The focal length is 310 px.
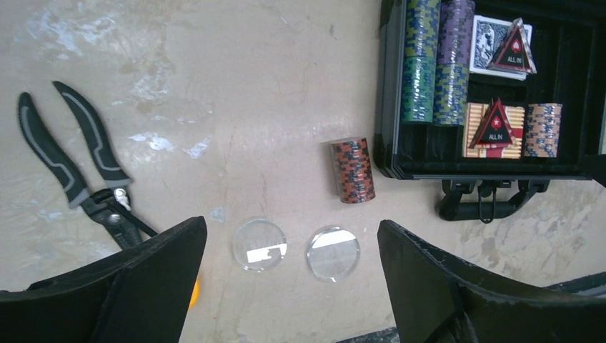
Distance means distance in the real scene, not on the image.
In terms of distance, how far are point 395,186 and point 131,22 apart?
1.081 feet

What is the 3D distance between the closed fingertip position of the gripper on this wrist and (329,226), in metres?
0.219

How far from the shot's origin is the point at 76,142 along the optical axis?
279 millimetres

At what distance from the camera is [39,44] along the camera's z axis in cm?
26.4

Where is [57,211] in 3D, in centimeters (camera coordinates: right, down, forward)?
(-23.0, 3.6, 28.1)

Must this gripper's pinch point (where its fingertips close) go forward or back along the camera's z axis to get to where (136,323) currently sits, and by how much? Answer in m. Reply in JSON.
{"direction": "back", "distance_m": 0.062}

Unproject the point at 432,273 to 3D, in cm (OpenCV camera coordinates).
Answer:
(3.5, 2.8, 8.4)

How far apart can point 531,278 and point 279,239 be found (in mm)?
406

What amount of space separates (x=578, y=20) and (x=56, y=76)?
58.7 cm

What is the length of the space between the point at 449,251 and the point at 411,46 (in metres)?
0.271

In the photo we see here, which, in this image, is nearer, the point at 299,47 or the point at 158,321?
the point at 158,321

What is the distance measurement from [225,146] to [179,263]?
0.216m

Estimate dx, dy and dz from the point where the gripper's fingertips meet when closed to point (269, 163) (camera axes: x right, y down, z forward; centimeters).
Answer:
(-3.3, -3.5, 18.5)

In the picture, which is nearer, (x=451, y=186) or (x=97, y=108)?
(x=97, y=108)

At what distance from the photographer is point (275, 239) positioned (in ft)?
1.126

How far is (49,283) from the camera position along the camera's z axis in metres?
0.073

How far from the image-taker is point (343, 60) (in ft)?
1.133

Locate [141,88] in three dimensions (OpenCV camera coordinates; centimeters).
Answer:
(-15.7, -8.0, 29.0)

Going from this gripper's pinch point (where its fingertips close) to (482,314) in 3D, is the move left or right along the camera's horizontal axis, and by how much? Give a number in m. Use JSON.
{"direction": "right", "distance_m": 0.043}

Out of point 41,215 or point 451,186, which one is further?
point 451,186

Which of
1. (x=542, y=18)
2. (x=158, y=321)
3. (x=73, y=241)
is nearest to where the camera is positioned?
(x=158, y=321)

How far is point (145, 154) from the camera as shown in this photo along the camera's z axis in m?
0.298

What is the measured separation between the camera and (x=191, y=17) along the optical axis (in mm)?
296

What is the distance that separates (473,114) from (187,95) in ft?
1.068

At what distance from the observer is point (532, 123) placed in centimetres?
39.4

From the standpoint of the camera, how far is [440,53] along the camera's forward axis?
342mm

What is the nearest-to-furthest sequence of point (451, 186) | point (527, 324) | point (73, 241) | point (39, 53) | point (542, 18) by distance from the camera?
point (527, 324) < point (39, 53) < point (73, 241) < point (451, 186) < point (542, 18)
